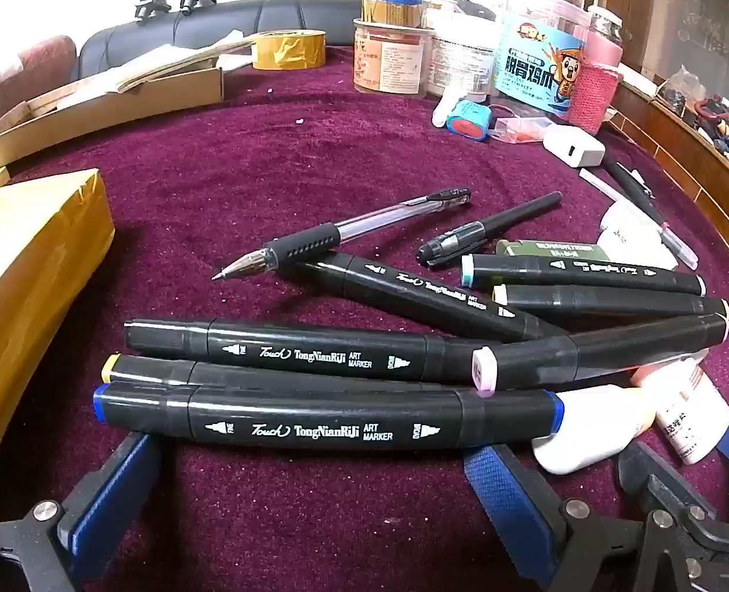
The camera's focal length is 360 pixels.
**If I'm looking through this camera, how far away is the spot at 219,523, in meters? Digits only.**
0.086

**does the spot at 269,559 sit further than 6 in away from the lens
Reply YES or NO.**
NO

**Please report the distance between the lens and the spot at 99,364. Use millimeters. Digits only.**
113

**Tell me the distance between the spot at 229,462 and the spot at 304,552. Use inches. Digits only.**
1.5

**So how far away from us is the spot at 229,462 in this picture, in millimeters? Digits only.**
99

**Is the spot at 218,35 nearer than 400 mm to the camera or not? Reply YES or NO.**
NO

